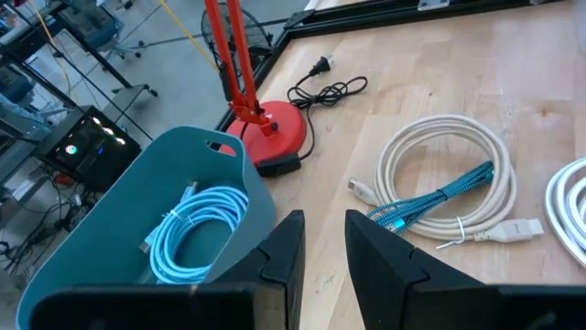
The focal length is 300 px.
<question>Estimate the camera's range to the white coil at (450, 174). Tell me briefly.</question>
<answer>Estimated at 34.0 centimetres.</answer>
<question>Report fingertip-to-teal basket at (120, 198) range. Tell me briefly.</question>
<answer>About 37.7 centimetres from the teal basket at (120, 198).</answer>
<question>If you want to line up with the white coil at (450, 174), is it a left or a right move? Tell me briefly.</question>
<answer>I'd say right.</answer>
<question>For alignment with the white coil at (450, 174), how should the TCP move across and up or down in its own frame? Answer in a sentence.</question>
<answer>It's 16.7 centimetres to the right and 6.7 centimetres down in the gripper's frame.</answer>
